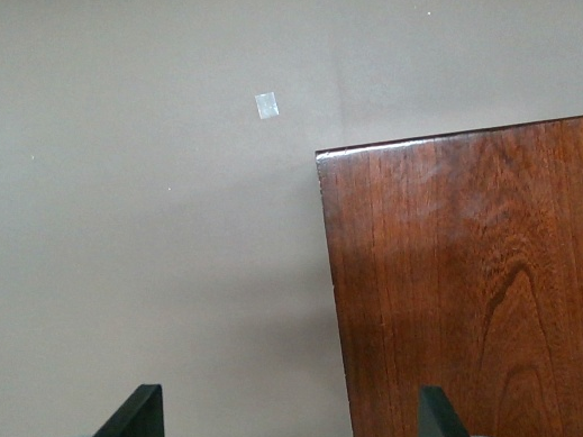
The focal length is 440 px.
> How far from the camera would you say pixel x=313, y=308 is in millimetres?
580
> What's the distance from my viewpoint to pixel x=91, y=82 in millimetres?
573
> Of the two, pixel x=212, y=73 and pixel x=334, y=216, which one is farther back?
pixel x=212, y=73
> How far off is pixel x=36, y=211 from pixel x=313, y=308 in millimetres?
391
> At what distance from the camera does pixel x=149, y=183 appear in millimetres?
581
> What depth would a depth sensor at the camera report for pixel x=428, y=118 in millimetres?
542
